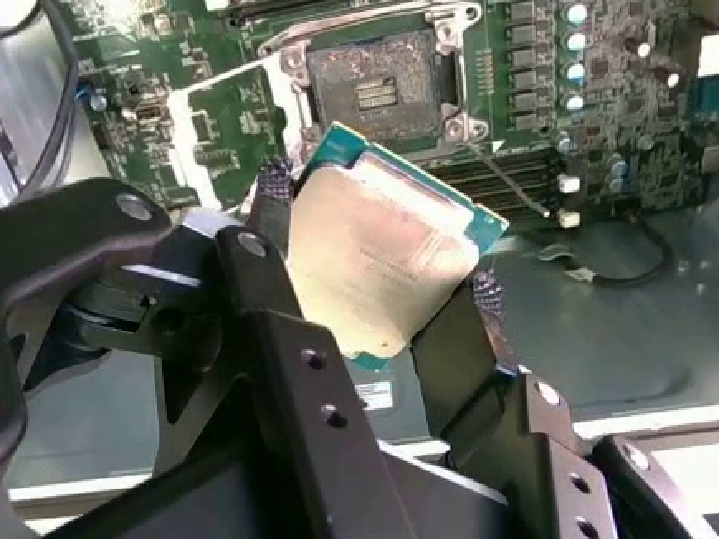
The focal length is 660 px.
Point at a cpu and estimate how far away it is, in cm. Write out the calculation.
Position in the image: (379, 258)
Edge pixels: (292, 207), (446, 300)
Size in the image = √((446 - 292)² + (300 - 207)²) = 180 px
Actual size ≈ 4.0 cm
Depth = focal length · actual size / size in the image = 660 · 4.0 / 180 = 14.7 cm
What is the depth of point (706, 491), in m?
0.246
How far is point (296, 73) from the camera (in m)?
0.305
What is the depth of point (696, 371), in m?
0.254
